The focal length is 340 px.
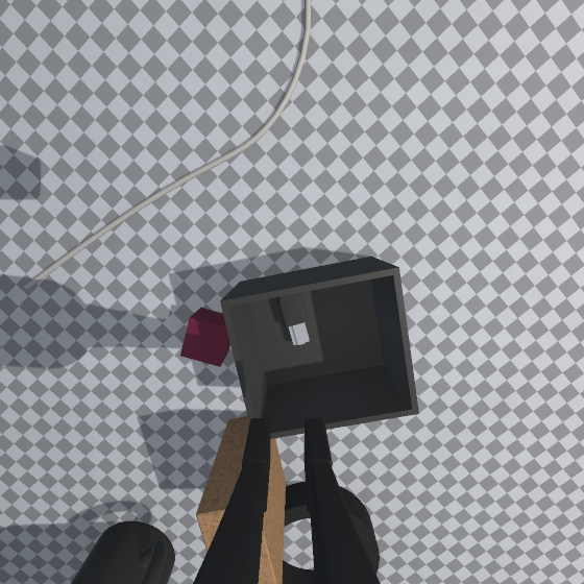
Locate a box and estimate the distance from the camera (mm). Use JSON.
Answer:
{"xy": [224, 487], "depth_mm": 194}

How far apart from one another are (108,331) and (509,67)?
32.8 cm

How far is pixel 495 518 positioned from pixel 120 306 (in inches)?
13.62

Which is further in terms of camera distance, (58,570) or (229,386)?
(58,570)

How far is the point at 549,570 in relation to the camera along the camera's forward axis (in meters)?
0.292

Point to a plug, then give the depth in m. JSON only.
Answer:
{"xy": [294, 317], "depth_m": 0.236}

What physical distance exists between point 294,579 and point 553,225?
1.113 feet

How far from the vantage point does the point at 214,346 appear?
0.227 metres

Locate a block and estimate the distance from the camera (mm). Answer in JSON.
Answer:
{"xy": [207, 338], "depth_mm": 226}

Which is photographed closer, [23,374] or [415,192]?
[415,192]

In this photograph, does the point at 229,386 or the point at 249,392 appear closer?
the point at 249,392

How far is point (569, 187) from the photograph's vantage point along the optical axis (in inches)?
9.13

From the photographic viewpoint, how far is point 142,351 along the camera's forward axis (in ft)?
0.845

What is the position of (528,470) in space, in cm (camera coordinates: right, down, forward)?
(19.0, 14.4, 27.4)

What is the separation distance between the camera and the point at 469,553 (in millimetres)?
289

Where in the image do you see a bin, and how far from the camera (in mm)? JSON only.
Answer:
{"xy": [337, 355], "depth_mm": 253}

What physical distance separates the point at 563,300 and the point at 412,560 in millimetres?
246

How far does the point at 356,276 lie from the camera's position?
7.02 inches

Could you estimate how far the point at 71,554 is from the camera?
0.963ft

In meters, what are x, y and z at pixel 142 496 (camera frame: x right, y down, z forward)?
(-0.124, 0.169, 0.282)

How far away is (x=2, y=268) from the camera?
246 mm
